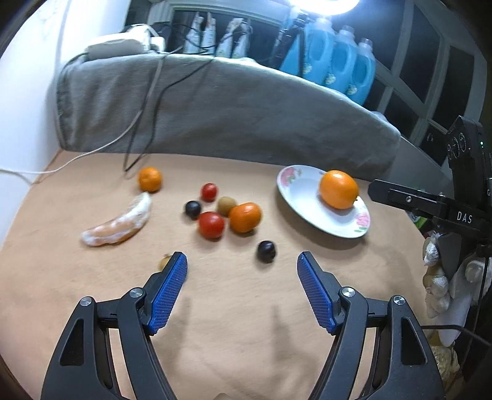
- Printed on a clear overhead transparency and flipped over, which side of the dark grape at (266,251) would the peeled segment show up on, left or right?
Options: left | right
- right
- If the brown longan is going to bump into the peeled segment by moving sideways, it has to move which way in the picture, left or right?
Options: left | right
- left
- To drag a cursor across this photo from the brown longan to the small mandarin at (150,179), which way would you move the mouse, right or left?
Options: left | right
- left
